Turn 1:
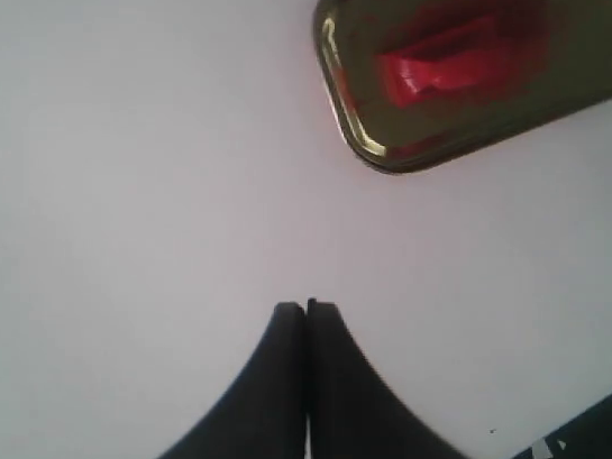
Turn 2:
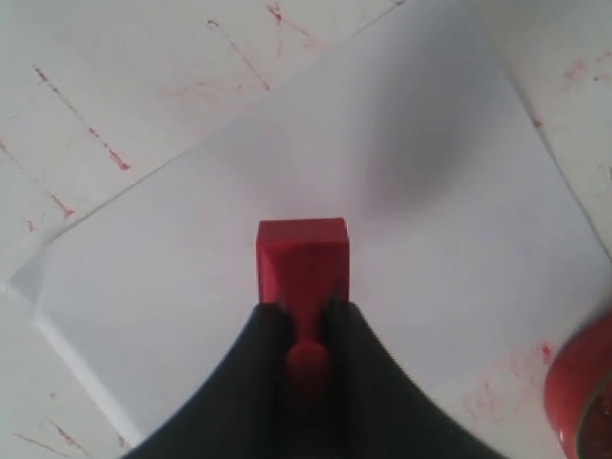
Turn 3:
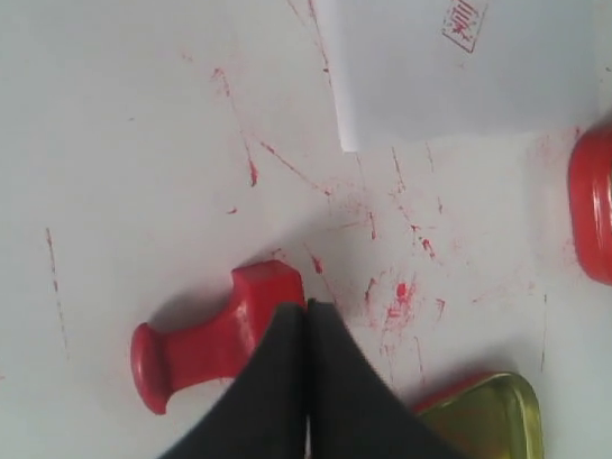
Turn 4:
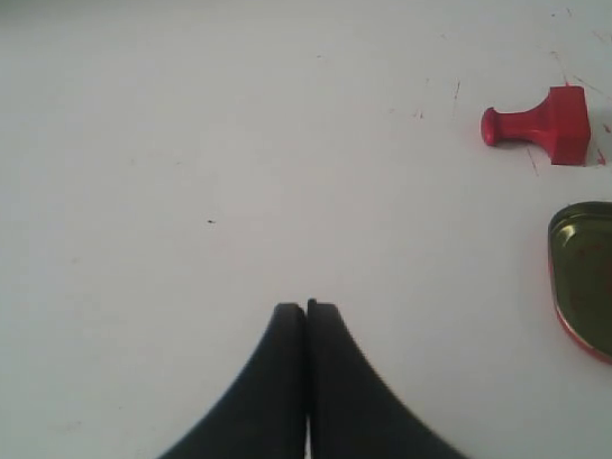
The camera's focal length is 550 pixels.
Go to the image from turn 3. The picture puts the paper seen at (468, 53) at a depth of 0.227 meters.
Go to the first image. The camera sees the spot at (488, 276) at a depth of 0.253 meters.
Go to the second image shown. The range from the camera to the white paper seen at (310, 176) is 0.164 meters.
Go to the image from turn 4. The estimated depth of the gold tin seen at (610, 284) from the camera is 0.251 meters.
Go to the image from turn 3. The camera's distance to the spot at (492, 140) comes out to 0.240 meters.
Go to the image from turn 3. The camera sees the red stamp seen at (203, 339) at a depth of 0.171 meters.
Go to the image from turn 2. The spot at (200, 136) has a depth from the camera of 0.159 meters.
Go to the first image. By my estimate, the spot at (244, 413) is 0.077 meters from the camera.
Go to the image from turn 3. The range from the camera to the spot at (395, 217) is 0.218 meters.
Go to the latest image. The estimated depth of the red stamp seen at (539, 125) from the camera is 0.301 meters.
